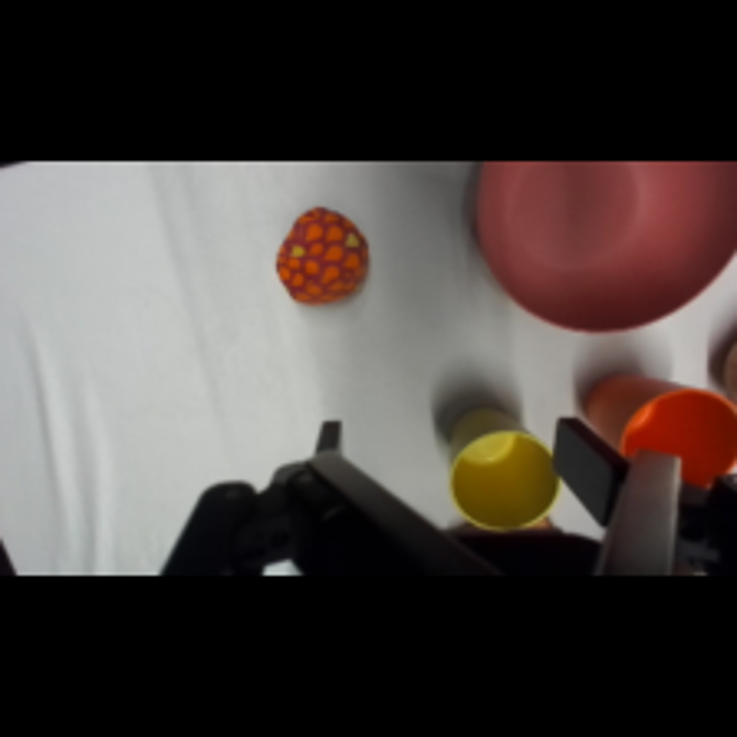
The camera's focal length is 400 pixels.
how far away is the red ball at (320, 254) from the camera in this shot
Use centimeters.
Approximately 28.6cm.
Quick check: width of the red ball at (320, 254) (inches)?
Probably around 2.5in.
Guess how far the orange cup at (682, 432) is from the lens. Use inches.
That's 12.3in.
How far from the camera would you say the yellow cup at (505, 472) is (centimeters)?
About 34.3cm from the camera.
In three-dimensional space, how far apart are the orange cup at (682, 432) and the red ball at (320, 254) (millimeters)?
Around 312mm.
